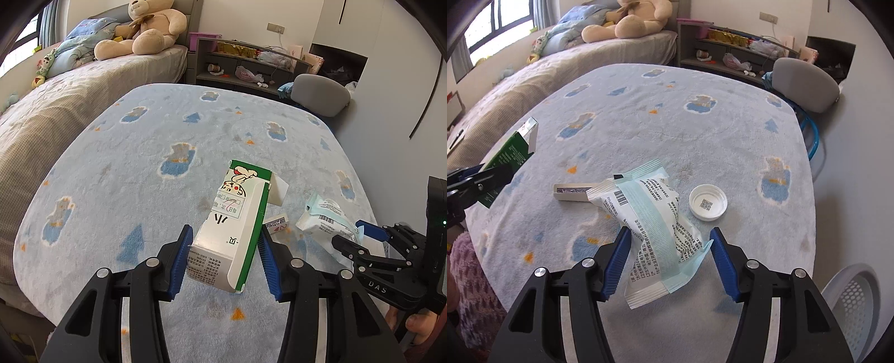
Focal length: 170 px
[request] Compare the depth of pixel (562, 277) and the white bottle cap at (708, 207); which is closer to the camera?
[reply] pixel (562, 277)
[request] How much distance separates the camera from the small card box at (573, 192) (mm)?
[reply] 173
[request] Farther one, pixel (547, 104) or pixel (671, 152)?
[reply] pixel (547, 104)
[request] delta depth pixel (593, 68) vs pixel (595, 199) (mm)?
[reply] 474
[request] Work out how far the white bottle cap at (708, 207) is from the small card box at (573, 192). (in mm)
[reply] 153
